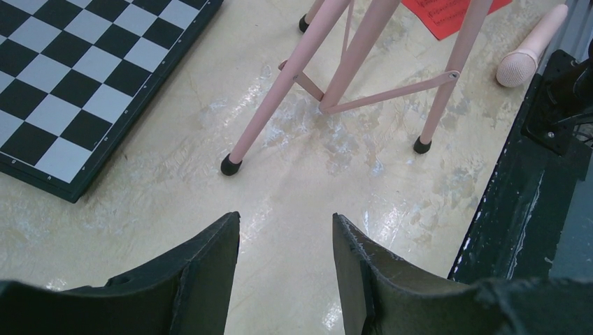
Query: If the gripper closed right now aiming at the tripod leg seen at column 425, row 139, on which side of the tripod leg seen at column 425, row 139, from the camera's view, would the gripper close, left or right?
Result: left
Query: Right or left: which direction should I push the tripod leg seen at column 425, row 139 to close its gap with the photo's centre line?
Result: left
